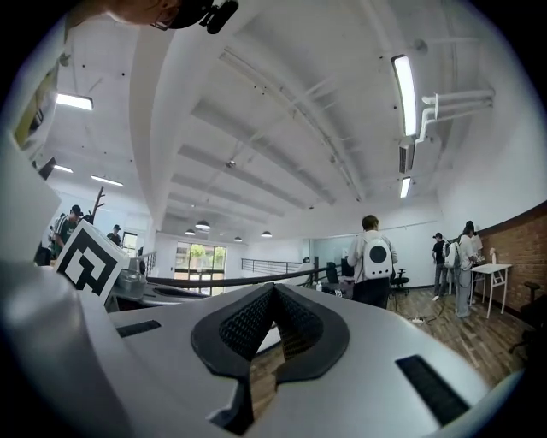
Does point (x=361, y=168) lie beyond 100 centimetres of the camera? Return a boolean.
True

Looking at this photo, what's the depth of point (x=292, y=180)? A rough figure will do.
It's roughly 395 centimetres from the lens.

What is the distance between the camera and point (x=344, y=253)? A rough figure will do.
The camera is 482 centimetres from point (x=344, y=253).

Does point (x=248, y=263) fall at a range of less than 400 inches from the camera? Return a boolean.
True

